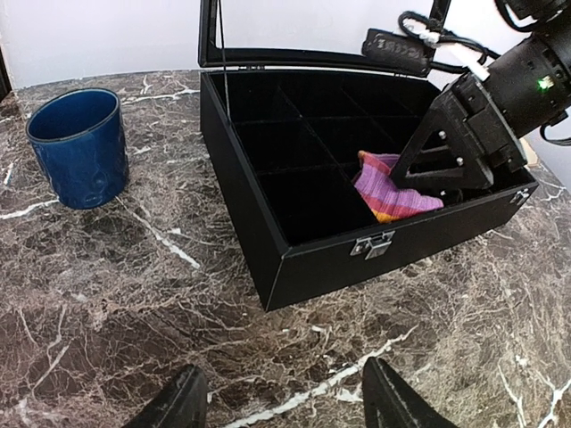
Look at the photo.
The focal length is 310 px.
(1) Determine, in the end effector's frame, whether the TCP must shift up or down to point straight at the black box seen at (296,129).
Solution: up
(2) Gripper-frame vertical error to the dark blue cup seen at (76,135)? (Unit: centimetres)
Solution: up by 6.4
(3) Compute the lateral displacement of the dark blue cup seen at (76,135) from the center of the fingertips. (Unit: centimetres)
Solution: left by 15.5
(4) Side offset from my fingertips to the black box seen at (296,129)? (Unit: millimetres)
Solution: right by 15
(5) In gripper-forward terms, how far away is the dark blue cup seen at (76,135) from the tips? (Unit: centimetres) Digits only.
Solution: 13.5
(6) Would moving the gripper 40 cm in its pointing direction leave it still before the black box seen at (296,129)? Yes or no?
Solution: No.
